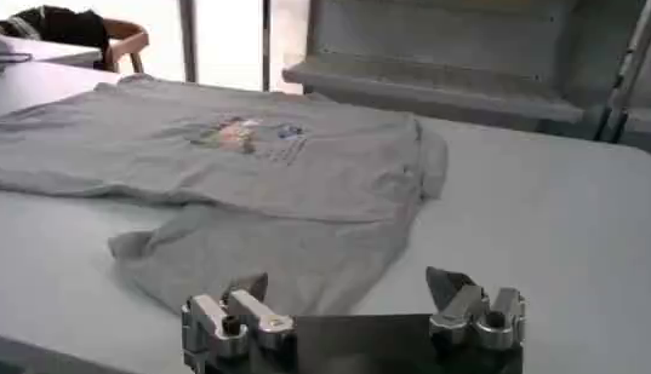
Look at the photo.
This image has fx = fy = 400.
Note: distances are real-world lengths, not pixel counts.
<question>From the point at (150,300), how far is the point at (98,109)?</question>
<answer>0.456 m.</answer>
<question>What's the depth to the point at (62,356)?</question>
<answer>0.223 m.</answer>
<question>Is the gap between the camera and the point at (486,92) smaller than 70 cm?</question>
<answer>No.</answer>
